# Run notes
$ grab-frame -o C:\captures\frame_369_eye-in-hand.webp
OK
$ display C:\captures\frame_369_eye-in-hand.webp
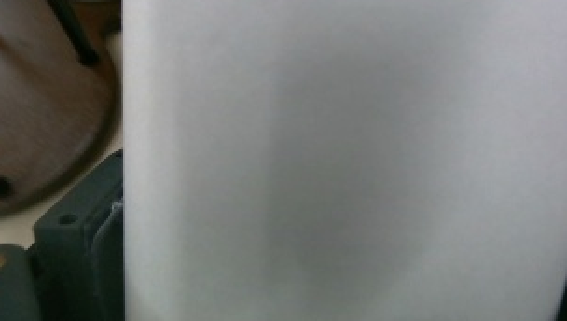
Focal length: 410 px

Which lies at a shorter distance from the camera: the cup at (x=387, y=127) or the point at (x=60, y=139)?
the cup at (x=387, y=127)
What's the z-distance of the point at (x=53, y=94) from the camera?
roughly 16.9 cm
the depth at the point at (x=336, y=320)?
roughly 5.3 cm
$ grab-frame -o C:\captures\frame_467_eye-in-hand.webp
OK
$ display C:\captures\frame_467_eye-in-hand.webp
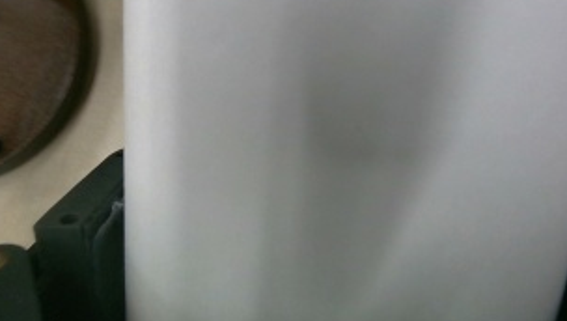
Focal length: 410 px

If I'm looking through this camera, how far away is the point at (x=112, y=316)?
roughly 6.6 cm
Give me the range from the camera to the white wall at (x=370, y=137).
roughly 4.8 cm
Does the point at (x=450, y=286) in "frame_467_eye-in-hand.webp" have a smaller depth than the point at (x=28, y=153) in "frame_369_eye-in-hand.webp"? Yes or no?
yes
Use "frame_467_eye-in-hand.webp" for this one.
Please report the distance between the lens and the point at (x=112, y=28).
roughly 16.3 cm
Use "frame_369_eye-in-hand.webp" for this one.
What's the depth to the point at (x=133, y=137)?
roughly 5.2 cm
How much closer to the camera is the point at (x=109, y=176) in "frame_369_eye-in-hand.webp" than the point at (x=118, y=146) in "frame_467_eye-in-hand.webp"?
8.8 cm
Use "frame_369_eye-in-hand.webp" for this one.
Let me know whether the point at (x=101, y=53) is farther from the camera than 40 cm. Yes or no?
no
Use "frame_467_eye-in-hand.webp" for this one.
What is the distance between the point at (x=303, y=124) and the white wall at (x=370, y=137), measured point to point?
roughly 0.8 cm
